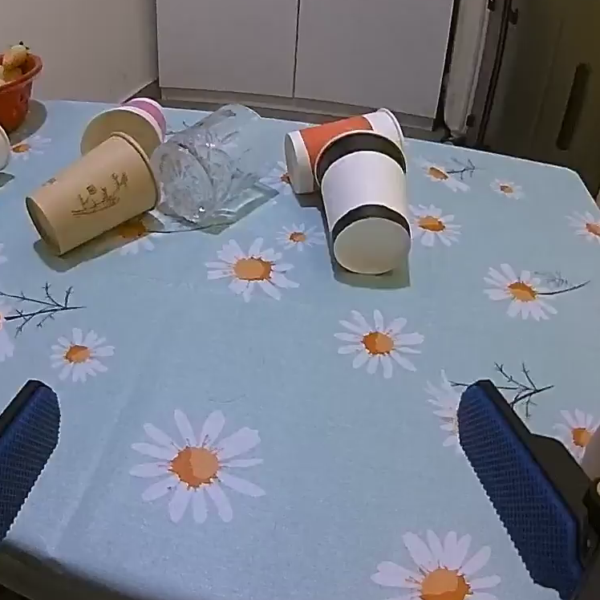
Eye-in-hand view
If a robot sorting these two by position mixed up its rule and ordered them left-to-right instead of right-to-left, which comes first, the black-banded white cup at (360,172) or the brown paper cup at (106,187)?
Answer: the brown paper cup
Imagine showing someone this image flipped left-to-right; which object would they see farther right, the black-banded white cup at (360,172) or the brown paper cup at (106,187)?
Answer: the brown paper cup
